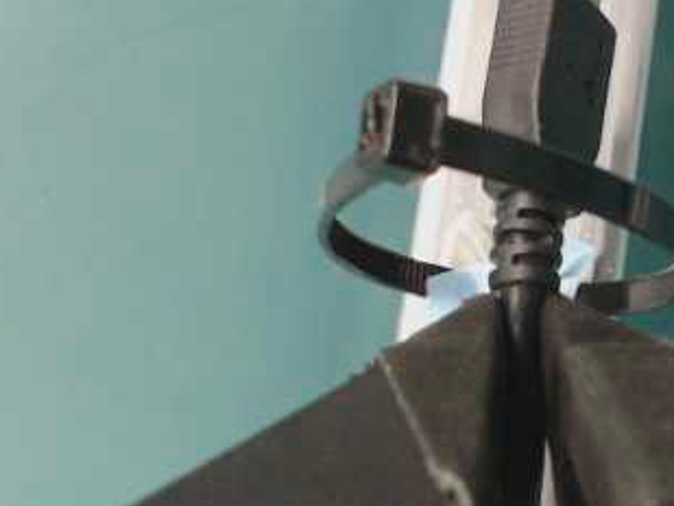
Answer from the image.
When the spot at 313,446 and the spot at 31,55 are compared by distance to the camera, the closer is the spot at 313,446.
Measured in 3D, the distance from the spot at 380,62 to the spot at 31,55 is 55 mm.
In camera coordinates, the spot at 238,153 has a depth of 227 mm.
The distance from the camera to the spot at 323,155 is 226 mm.
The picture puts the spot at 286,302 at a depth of 220 mm.
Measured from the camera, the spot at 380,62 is 230 mm away.
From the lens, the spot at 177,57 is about 231 mm away.
